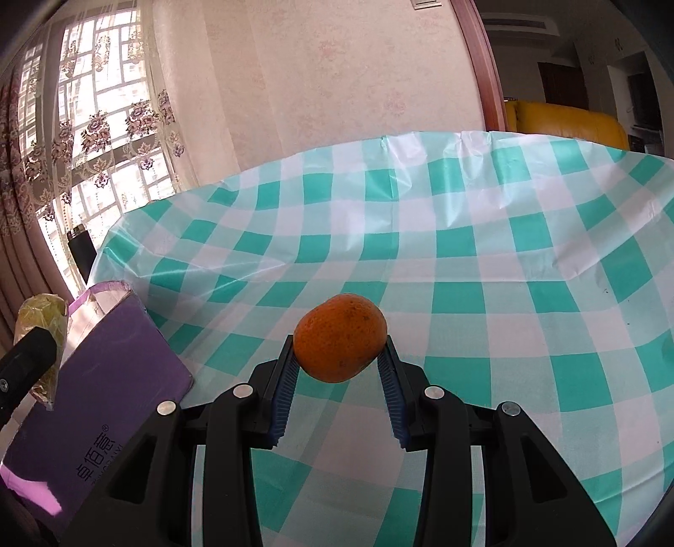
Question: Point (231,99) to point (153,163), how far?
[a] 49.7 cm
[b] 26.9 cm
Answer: a

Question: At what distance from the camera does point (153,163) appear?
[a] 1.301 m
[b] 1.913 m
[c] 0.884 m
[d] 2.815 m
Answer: c

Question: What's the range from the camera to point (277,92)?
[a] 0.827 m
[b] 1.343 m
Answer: a

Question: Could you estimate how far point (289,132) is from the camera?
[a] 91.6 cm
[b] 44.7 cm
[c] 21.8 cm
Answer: a

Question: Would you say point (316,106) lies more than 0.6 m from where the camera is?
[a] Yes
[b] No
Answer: a

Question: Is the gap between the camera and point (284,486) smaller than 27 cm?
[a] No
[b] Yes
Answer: b

